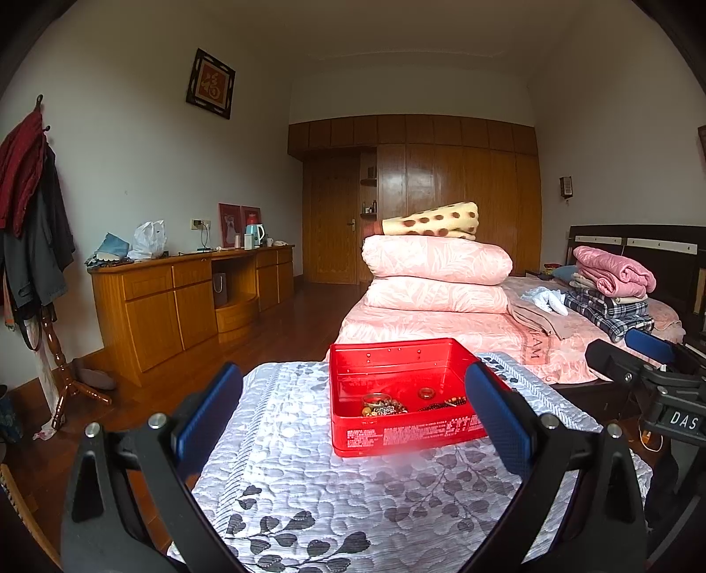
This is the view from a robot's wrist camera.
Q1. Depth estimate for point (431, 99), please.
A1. 10.1 ft

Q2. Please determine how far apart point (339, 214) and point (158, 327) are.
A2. 10.9 ft

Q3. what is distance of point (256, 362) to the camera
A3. 5.3 ft

